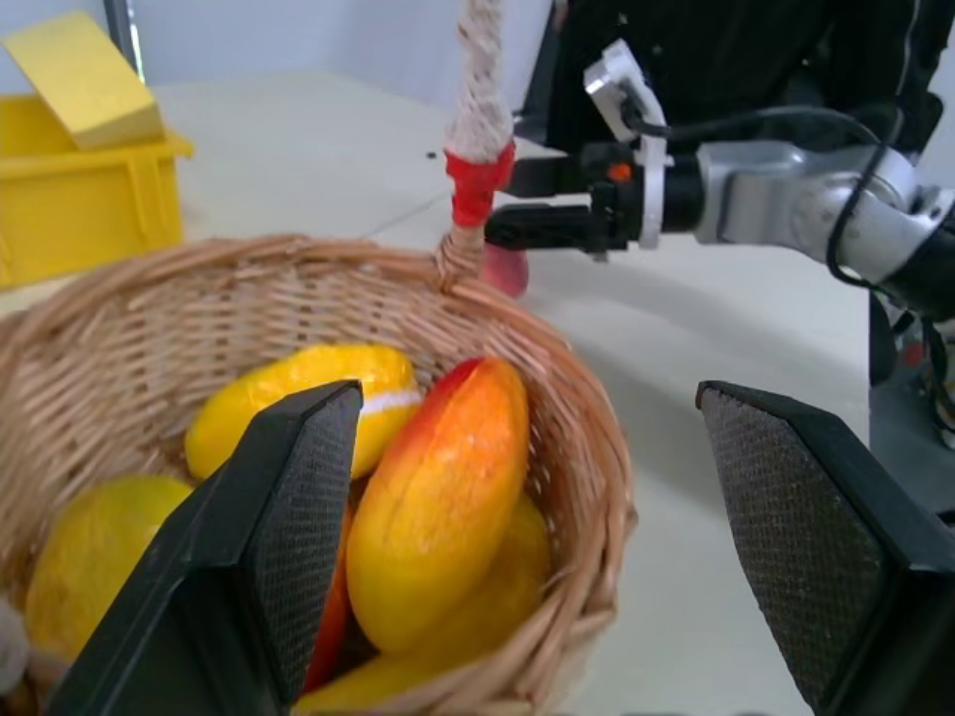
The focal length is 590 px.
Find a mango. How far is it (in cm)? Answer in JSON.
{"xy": [442, 492], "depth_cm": 18.7}
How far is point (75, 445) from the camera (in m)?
0.202
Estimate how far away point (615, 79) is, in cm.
33.4
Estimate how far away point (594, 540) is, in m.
0.156
